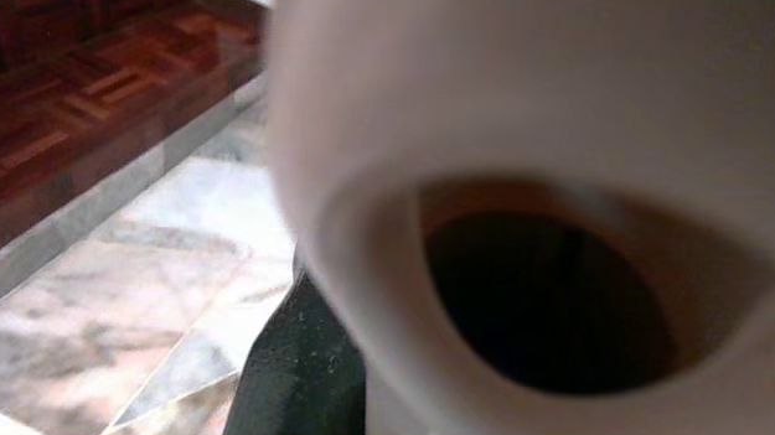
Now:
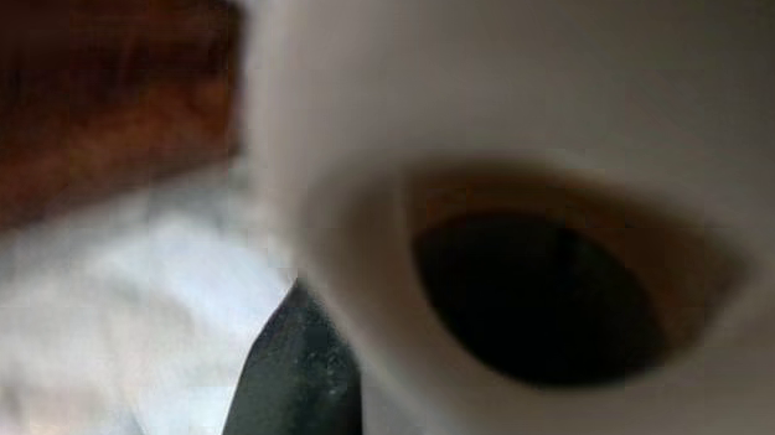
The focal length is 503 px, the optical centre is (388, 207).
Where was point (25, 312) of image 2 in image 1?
[93, 276]
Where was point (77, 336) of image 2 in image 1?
[146, 287]
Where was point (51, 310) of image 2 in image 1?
[115, 269]
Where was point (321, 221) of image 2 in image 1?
moved
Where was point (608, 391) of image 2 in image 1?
on the gripper
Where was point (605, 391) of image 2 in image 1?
on the gripper
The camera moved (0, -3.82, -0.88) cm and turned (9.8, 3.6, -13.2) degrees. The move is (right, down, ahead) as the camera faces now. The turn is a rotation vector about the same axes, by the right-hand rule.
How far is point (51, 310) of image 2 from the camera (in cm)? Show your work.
Same point in image 1: (115, 269)
Lens distortion: small
Corrected for the turn = (115, 269) rotated by (-9.8, -3.6, 13.2) degrees = (47, 289)
Parallax in y = 289 - 310 = -21 px
Pixels from centre = 289 - 207 = 82 px
Depth = (focal length * move down - pixels from centre * move ahead) / parallax = (503 * (-3.82) - 82 * (-0.88)) / (-21) = (-1921.46 - (-72.16)) / (-21) = -1849.3 / (-21) = 88.1 cm
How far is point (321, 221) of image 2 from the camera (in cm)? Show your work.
Same point in image 1: it moved, so can't triangulate
Depth by eye: about 7.7 cm
